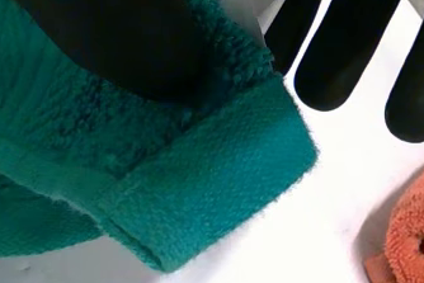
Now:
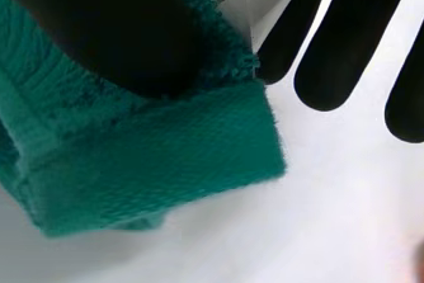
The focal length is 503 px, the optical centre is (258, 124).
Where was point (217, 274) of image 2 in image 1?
out of view
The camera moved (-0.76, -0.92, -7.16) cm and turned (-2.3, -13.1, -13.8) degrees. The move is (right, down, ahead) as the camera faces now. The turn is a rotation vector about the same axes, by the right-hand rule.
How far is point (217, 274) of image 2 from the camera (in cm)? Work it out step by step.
Same point in image 1: out of view, so can't triangulate
Estimated depth ≈ 23.7 cm
